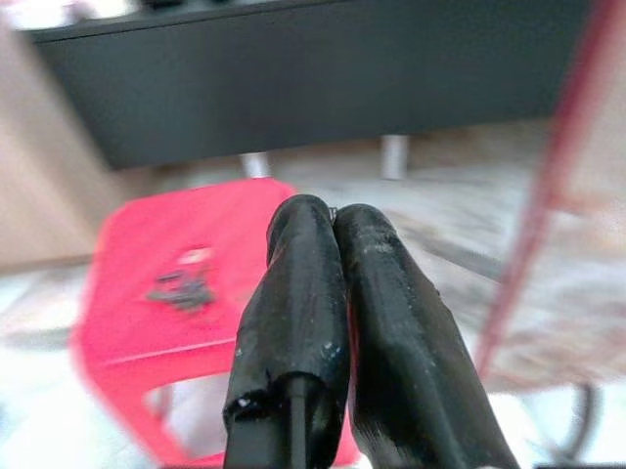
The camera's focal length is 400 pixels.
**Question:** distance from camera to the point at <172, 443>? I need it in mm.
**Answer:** The depth is 546 mm.

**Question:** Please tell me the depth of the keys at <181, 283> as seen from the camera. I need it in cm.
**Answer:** Somewhere near 45.9 cm.

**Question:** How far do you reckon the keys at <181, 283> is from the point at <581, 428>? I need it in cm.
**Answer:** I get 63.8 cm.

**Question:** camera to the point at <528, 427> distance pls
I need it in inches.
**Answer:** The depth is 28.1 in.

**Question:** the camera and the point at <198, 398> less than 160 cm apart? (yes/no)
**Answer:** yes

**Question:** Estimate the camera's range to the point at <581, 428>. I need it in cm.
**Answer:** The depth is 60.8 cm.

